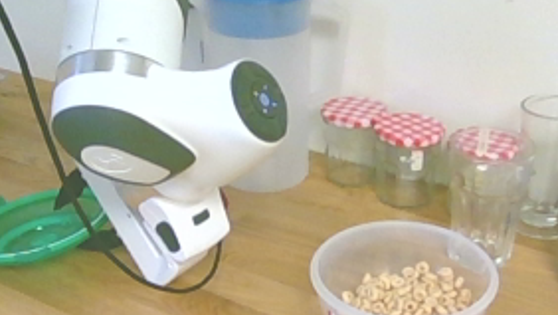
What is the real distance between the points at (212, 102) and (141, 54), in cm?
6.4
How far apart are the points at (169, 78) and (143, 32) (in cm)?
4.3
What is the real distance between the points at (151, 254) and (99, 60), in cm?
23.8
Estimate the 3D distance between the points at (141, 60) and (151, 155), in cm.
7.1
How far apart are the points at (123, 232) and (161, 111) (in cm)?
22.6
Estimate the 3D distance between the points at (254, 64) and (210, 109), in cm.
5.9
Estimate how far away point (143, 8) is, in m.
0.59
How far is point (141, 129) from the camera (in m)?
0.57
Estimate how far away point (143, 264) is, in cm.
76.5
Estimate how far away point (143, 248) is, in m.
0.76
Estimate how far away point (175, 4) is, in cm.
62.4
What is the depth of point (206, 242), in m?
0.72
